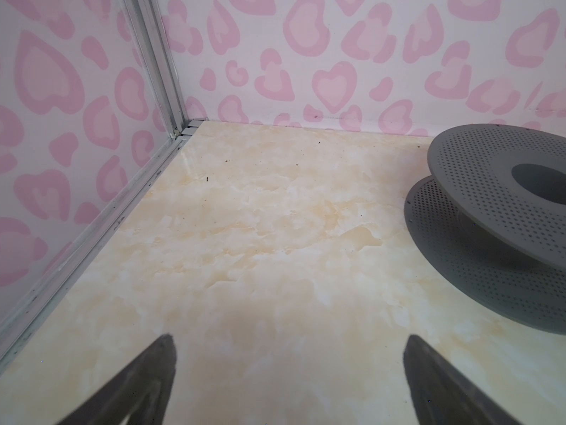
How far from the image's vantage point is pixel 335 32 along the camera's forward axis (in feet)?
1.15

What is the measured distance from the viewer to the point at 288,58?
1.255ft

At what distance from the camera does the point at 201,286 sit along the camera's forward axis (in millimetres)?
217

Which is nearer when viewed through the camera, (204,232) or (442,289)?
(442,289)

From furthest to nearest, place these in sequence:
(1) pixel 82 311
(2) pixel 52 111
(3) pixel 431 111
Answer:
(3) pixel 431 111 > (2) pixel 52 111 > (1) pixel 82 311

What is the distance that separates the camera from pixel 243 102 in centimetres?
44.1

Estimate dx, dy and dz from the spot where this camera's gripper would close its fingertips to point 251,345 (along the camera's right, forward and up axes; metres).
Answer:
(-0.025, 0.089, -0.044)

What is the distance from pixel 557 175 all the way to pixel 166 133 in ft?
1.80

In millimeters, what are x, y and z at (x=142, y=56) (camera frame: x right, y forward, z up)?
(-226, 386, 234)

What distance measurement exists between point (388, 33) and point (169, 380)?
44.0 centimetres

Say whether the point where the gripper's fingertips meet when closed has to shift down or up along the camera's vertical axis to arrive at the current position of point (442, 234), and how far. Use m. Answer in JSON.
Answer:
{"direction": "up", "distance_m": 0.028}

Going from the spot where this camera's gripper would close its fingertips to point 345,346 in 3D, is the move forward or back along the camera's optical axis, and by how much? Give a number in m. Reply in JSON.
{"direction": "forward", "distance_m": 0.087}

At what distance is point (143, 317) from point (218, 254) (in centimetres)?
7.7

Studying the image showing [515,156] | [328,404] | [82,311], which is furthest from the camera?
[515,156]

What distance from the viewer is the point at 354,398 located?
16.0 cm

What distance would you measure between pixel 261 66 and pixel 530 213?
0.39 metres

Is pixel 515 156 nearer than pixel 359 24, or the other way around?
pixel 515 156

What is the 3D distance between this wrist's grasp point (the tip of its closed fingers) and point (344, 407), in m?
0.10

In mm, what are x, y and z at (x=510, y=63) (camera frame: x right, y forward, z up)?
(335, 343, 203)

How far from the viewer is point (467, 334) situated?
0.19m

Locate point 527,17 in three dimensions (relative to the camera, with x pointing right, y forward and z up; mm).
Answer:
(324, 310, 241)

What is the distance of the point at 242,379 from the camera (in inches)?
6.62

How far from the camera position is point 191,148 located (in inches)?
14.66

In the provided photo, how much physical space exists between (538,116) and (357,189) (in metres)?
0.35

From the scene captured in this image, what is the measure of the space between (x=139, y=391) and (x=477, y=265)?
0.911 ft

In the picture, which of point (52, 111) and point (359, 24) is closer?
point (52, 111)

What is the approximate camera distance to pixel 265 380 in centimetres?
16.8
